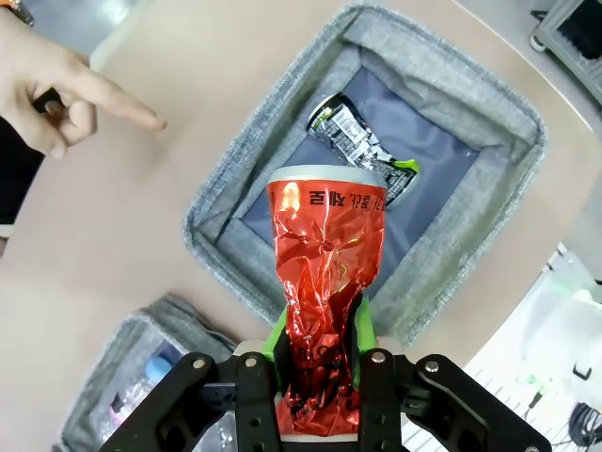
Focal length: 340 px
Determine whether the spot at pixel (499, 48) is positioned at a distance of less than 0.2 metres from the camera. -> no
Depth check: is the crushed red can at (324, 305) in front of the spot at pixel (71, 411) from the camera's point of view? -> yes
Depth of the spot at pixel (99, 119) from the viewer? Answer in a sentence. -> The spot at pixel (99, 119) appears at a camera distance of 0.381 metres.
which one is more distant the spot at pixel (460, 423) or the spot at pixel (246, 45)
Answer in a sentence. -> Of the spot at pixel (460, 423) and the spot at pixel (246, 45), the one with the larger depth is the spot at pixel (246, 45).
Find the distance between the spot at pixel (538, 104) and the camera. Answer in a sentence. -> The spot at pixel (538, 104) sits 0.319 metres from the camera.
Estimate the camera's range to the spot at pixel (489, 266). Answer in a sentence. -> In camera coordinates, the spot at pixel (489, 266) has a depth of 0.330 metres.
